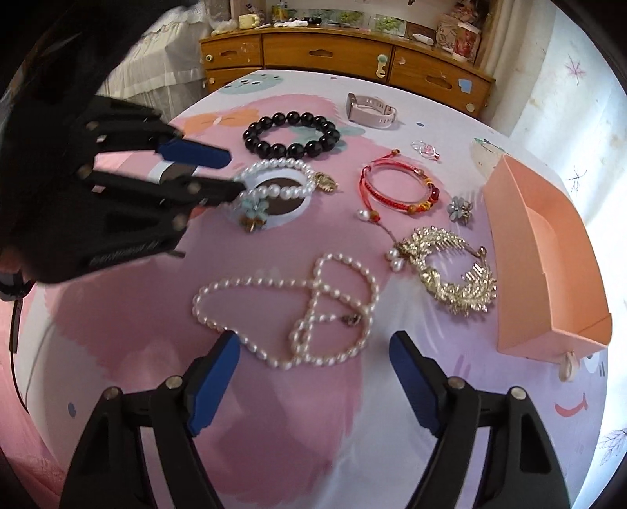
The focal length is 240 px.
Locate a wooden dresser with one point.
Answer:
[345, 54]

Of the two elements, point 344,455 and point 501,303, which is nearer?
point 344,455

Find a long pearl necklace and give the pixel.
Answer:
(329, 289)

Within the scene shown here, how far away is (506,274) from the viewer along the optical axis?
13.3cm

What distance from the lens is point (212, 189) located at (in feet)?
0.420

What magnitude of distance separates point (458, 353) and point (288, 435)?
10.7 cm

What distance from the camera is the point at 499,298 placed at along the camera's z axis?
0.444 feet

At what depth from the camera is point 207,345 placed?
0.121 m

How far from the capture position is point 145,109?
4.09 inches

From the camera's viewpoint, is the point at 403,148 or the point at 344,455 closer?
the point at 344,455

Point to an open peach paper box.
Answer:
[548, 259]

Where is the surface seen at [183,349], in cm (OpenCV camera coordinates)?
(-7.6, 4.6, 11.8)

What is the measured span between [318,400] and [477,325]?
0.362 feet

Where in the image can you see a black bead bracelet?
(291, 151)

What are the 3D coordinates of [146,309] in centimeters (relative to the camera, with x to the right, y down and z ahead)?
(-11.0, 2.6, 12.8)

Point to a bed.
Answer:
(157, 66)

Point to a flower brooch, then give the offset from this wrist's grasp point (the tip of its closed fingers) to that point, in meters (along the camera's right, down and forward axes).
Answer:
(461,208), offset (0.117, -0.086, 0.033)

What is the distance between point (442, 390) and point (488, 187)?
0.209 metres

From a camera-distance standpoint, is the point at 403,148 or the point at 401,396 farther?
the point at 403,148

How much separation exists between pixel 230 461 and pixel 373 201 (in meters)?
0.195

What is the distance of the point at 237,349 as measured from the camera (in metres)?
0.109

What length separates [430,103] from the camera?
299 mm

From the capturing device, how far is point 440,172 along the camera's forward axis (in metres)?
0.199
